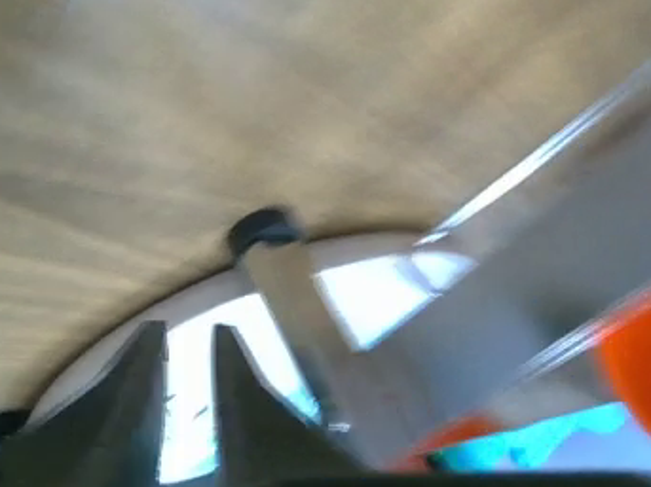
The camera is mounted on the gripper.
**Question:** What depth does the camera see pixel x=54, y=61 at? Round it. Reply in plain English.
**Answer:** Seen from the camera, pixel x=54, y=61 lies at a depth of 14 centimetres.

**Question:** What depth does the camera see pixel x=74, y=186 at? Round it. Reply in plain English.
**Answer:** Seen from the camera, pixel x=74, y=186 lies at a depth of 17 centimetres.

**Question:** What depth does the camera see pixel x=82, y=298 at? Round it. Reply in plain English.
**Answer:** Seen from the camera, pixel x=82, y=298 lies at a depth of 22 centimetres.

**Question:** What depth does the camera see pixel x=57, y=340 at? Round it. Reply in plain English.
**Answer:** Seen from the camera, pixel x=57, y=340 lies at a depth of 23 centimetres.

**Question:** What depth does the camera see pixel x=120, y=120 at? Round it. Reply in plain English.
**Answer:** Seen from the camera, pixel x=120, y=120 lies at a depth of 16 centimetres.

**Question:** What depth does the camera see pixel x=183, y=338 at? Round it. Reply in plain English.
**Answer:** Seen from the camera, pixel x=183, y=338 lies at a depth of 25 centimetres.

**Question:** What's the distance from my viewpoint to pixel x=78, y=264? Round it. Reply in plain English.
**Answer:** In this image, the depth of pixel x=78, y=264 is roughly 20 centimetres.

**Question:** Estimate, in the real 3D scene, the distance from pixel x=74, y=186 to pixel x=78, y=264. Round it. Reply in plain English.
**Answer:** A straight line from pixel x=74, y=186 to pixel x=78, y=264 would be 4 centimetres long.

